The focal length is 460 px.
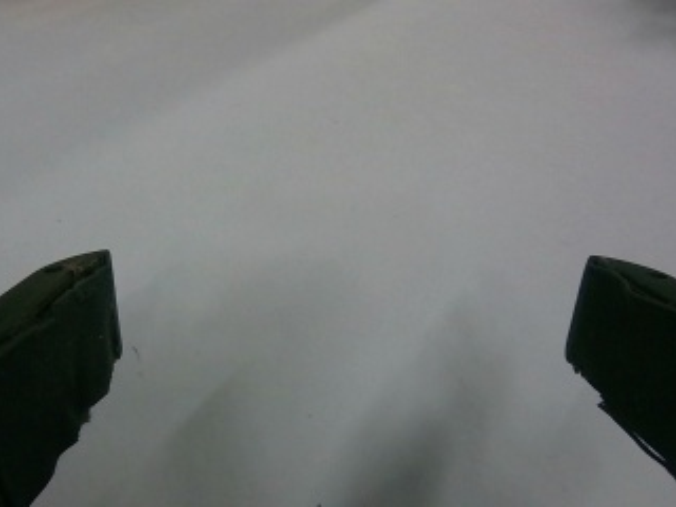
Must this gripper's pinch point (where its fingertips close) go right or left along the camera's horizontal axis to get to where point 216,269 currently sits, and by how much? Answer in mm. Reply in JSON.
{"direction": "left", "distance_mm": 39}

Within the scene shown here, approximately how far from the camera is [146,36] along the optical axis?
0.207 metres

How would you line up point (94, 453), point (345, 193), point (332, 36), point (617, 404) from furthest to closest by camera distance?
point (332, 36)
point (345, 193)
point (94, 453)
point (617, 404)

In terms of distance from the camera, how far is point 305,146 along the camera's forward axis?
0.180m

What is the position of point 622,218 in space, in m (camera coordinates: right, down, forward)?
(0.108, -0.013, 0.183)

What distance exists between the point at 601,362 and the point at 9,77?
0.226 m

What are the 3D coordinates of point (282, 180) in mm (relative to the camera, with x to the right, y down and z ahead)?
(-21, -27, 168)

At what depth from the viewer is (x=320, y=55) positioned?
217 millimetres

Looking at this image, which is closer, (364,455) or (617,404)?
(617,404)

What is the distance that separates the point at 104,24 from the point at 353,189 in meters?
0.150

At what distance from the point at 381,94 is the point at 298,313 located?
11.6cm

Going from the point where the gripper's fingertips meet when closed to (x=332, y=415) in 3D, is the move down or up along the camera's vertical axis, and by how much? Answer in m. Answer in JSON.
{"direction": "down", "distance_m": 0.036}

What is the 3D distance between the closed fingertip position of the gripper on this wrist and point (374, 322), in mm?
32

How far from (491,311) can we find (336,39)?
6.11 inches

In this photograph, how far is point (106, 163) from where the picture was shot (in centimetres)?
16.1

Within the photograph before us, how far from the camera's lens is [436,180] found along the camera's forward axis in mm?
180

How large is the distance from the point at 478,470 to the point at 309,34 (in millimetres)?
201

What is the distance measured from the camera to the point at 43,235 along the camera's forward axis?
0.458ft

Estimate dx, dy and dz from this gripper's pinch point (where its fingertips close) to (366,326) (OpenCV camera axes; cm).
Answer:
(0.8, 1.4, 2.6)

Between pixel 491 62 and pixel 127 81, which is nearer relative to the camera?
pixel 127 81

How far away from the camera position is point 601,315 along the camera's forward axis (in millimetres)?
84

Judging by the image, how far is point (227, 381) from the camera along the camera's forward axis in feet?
0.405

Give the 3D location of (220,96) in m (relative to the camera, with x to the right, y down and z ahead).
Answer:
(-0.050, -0.067, 0.191)

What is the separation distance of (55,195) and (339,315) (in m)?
0.105

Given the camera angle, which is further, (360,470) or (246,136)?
(246,136)

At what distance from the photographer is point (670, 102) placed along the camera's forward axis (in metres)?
0.235

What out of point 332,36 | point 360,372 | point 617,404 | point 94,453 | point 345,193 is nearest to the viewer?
point 617,404
